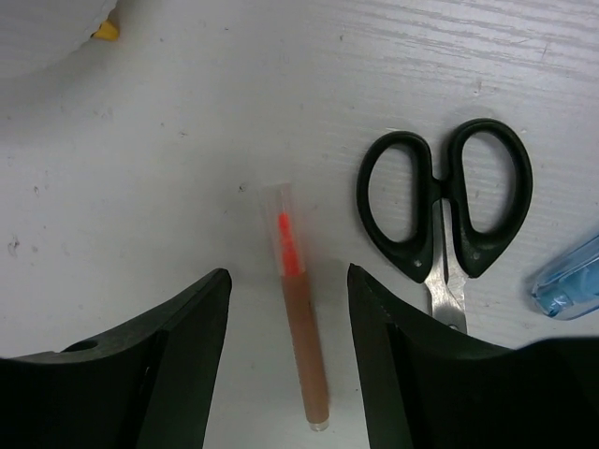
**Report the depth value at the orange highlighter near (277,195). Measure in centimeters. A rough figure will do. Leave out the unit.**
16

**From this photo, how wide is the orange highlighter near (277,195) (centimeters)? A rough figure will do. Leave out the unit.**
1

